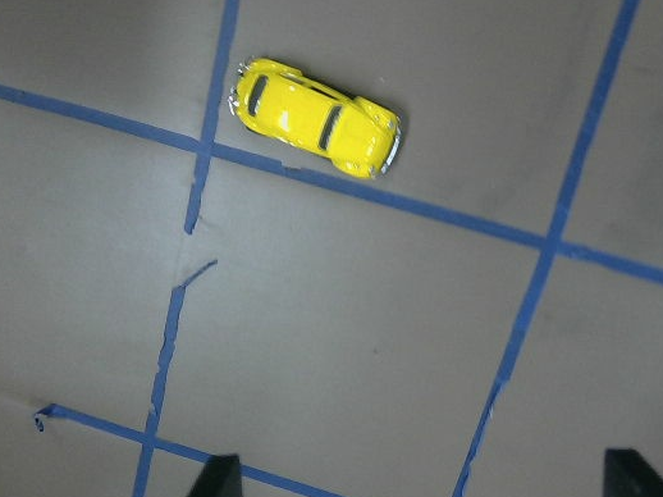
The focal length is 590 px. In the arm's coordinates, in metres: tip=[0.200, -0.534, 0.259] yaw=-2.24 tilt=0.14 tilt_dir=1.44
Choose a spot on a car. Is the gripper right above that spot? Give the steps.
Car: at (283, 105)
Where the gripper would land: (438, 271)
Error right in the image ≈ -0.097 m
Error up in the image ≈ 0.112 m
Image right, in the arm's axes = (cos(yaw), sin(yaw)) = (cos(-2.24), sin(-2.24)) = (-0.620, -0.784)
Image up, in the arm's axes = (-sin(yaw), cos(yaw)) = (0.784, -0.620)
Move = error right × image right + error up × image up = -0.097 × (-0.620, -0.784) + 0.112 × (0.784, -0.620) = (0.148, 0.007) m
Goal = tip + move = (0.200, -0.534) + (0.148, 0.007) = (0.348, -0.527) m
Length of the move = √(0.148² + 0.007²) = 0.148 m
Lined up (within 0.02 m)? 0.148 ≥ 0.02, so no
